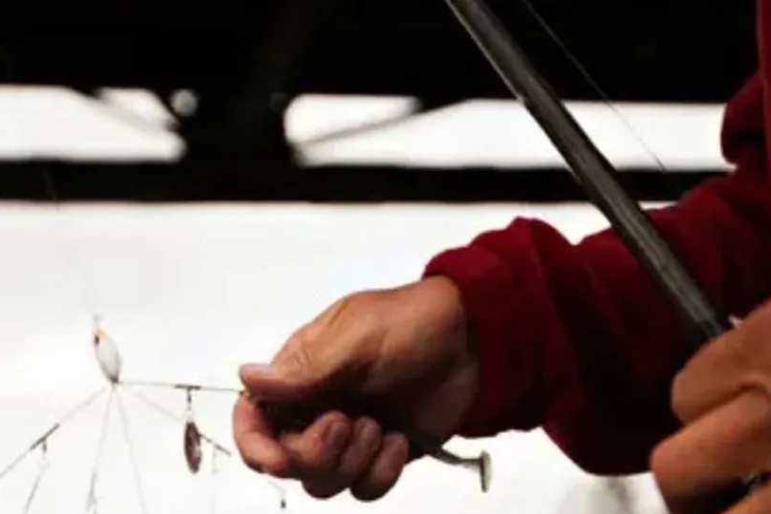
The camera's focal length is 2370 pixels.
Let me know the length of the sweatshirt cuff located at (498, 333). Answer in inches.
Around 3.1 in long.

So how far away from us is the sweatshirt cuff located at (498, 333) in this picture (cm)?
Roughly 95.3 cm from the viewpoint.

